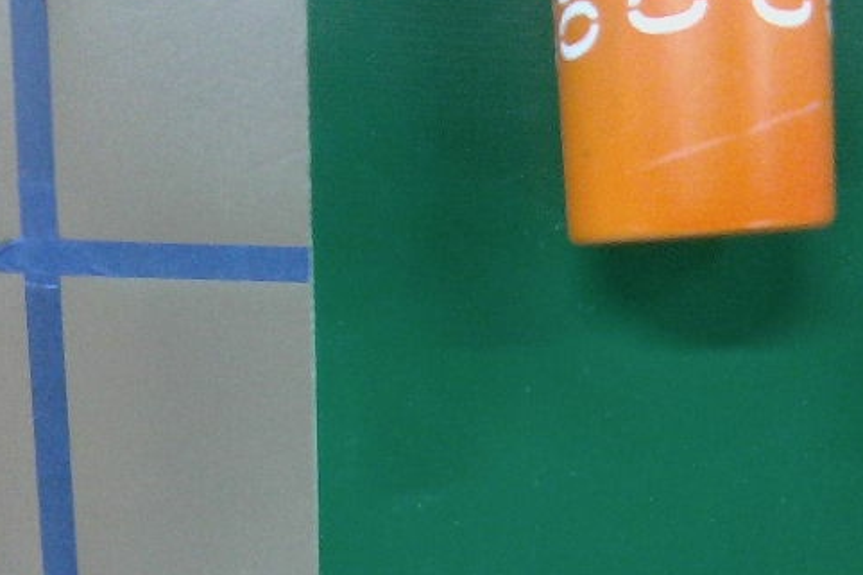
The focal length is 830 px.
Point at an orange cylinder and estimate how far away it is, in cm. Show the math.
Location: (692, 22)
Edges: (559, 81), (831, 74)
Size in the image = sqrt((831 - 559)**2 + (81 - 74)**2) = 272 px
True size ~ 4.4 cm
Distance = focal length * true size / size in the image = 830 * 4.4 / 272 = 13.4 cm
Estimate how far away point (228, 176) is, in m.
0.229
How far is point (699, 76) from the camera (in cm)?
12.4
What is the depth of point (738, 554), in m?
0.174
